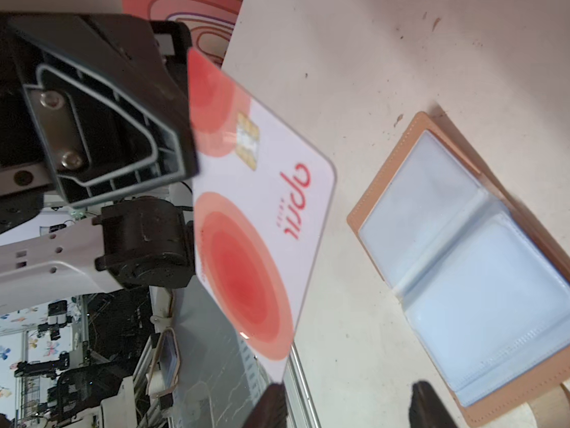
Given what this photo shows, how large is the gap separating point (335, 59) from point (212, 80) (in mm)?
249

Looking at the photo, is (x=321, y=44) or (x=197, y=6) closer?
(x=321, y=44)

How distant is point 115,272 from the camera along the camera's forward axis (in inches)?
14.80

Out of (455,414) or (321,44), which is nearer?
(455,414)

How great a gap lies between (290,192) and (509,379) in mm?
174

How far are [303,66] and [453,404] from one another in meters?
0.306

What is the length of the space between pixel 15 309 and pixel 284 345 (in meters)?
0.370

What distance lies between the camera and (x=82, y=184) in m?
0.146

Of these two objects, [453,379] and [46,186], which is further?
[453,379]

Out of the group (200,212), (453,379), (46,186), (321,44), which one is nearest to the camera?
(200,212)

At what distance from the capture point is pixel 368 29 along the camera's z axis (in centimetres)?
26.8

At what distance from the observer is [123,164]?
0.154 metres

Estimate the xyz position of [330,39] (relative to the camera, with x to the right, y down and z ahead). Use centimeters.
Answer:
(4.4, -15.1, 31.2)

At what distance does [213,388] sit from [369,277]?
15.47 inches

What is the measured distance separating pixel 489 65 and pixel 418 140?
0.191 ft

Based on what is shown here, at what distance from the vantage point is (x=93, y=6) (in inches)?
6.43

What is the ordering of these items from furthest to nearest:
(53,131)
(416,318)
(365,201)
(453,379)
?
(365,201) > (416,318) > (453,379) > (53,131)

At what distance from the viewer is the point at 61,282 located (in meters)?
0.371

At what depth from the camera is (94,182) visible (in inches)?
5.60

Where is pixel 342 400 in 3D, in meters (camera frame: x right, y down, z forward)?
(0.053, 0.153, 0.302)

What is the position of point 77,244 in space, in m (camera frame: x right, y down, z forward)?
(-0.195, 0.027, 0.379)

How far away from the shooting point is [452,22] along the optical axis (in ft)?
0.661

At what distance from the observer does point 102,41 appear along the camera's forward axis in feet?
0.428
